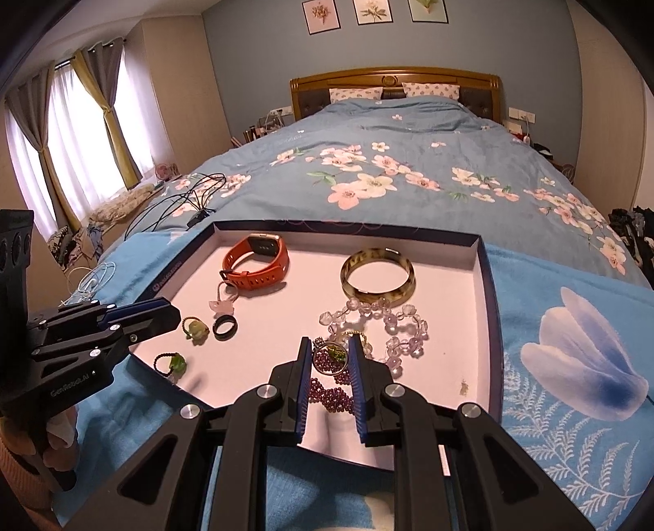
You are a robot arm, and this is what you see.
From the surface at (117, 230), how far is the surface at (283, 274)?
84.5 inches

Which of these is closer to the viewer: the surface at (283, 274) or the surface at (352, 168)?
The surface at (283, 274)

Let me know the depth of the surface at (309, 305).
7.9 inches

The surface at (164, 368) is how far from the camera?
6.8 inches

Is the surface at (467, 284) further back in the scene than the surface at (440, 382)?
Yes

